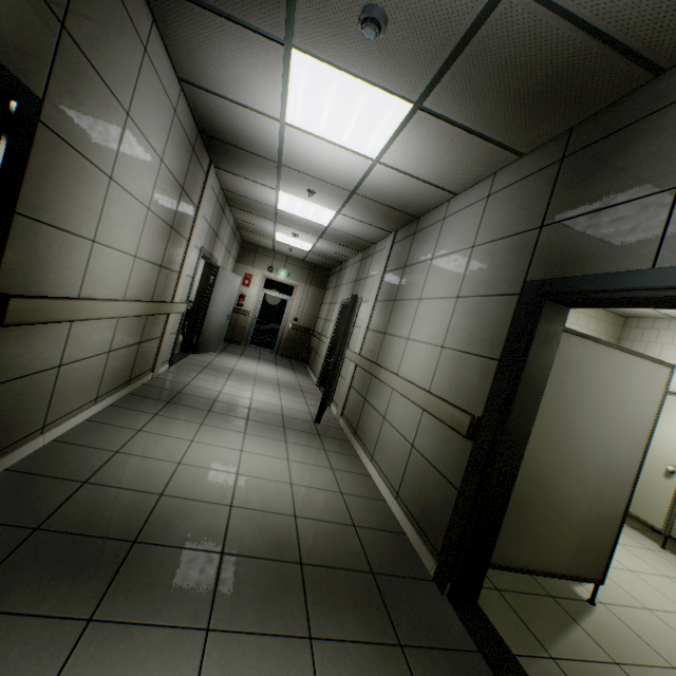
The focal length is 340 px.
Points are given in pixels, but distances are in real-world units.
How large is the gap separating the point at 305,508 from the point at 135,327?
9.09 feet

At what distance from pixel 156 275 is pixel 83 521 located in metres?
2.84

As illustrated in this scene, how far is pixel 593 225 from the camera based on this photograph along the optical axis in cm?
196

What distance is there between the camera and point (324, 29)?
6.96 ft

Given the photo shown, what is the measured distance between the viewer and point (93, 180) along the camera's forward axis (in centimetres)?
232

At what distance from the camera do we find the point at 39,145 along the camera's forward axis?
179cm

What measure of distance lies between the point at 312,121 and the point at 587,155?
2.26 m

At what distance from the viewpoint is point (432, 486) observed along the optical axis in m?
2.74

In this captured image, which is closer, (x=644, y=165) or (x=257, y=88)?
(x=644, y=165)

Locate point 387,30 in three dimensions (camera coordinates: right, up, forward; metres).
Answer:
(0.29, 1.82, 2.00)

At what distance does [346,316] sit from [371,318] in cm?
64

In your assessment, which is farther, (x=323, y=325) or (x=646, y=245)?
(x=323, y=325)

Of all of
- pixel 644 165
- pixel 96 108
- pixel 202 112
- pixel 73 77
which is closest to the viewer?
pixel 644 165

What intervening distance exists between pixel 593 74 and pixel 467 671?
3.31 metres

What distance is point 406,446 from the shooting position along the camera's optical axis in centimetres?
333

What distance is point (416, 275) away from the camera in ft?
14.0

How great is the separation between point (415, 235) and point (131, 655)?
15.4 ft

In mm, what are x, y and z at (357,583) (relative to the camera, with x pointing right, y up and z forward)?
(124, -1555, 2141)

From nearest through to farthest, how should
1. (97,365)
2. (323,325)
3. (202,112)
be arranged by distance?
(97,365) < (202,112) < (323,325)

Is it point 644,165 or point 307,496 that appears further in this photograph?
point 307,496

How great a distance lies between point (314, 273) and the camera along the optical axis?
37.6 ft

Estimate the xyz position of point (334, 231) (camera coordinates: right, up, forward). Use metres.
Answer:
(-0.07, 2.09, 6.65)

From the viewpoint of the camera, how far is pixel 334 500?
3.08 m
